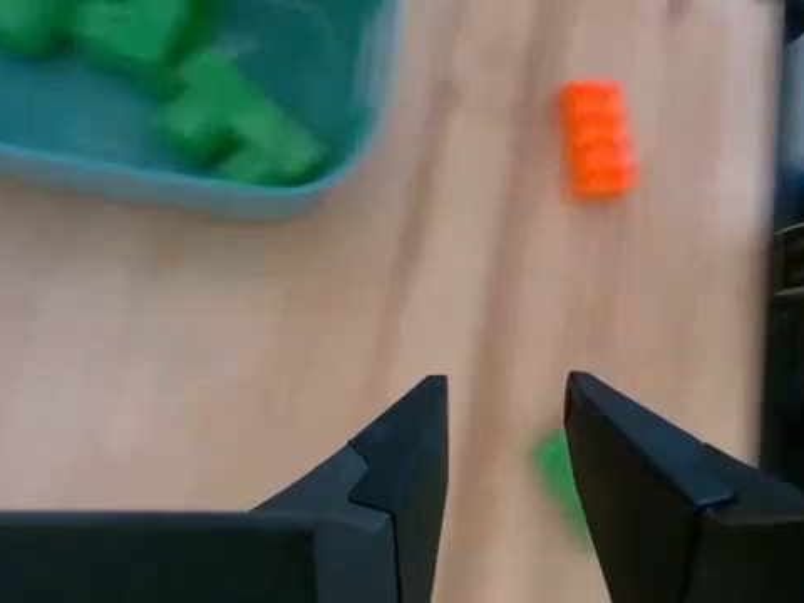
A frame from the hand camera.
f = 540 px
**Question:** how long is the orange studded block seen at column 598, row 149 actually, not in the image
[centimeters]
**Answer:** 7.0 cm.

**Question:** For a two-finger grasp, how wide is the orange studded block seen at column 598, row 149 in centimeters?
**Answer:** 3.7 cm.

